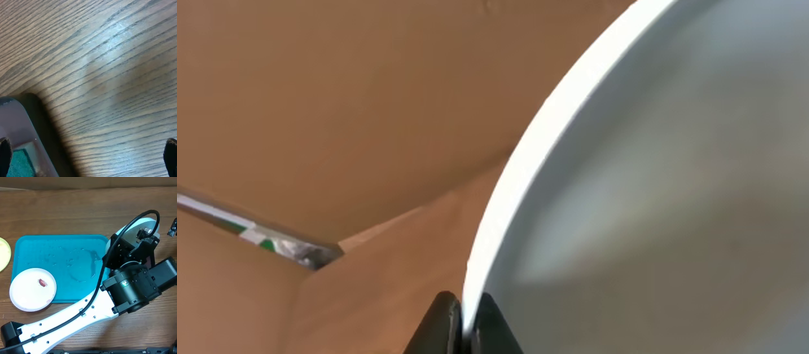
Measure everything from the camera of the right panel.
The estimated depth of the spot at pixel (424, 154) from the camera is 0.698 m.
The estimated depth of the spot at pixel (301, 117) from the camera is 0.616 m.
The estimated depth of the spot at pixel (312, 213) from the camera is 0.831 m.
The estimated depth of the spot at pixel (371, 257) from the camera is 0.817 m.
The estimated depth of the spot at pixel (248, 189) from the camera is 0.752 m.
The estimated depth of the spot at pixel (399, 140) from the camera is 0.667 m.
